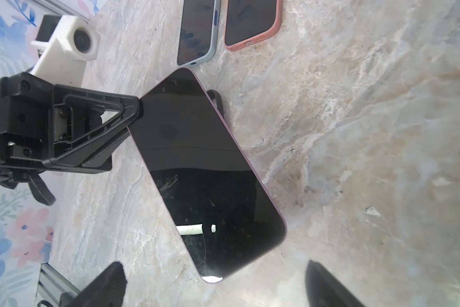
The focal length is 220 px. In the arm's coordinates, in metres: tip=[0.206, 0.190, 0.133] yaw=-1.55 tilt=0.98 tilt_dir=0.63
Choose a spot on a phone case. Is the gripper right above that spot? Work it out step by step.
Phone case: at (271, 32)
Going straight down, the gripper lands at: (305, 246)
Error right in the image ≈ -0.008 m
Error up in the image ≈ 0.203 m
Image right, in the arm's axes = (cos(yaw), sin(yaw)) = (cos(-1.55), sin(-1.55)) = (0.021, -1.000)
Image up, in the arm's axes = (-sin(yaw), cos(yaw)) = (1.000, 0.021)
Move = error right · image right + error up · image up = -0.008 · (0.021, -1.000) + 0.203 · (1.000, 0.021) = (0.203, 0.012) m
New position = tip + move = (0.206, 0.190) + (0.203, 0.012) = (0.409, 0.202) m
Distance to move = √(0.203² + 0.012²) = 0.203 m
Lined up (within 0.02 m)? 0.203 ≥ 0.02, so no
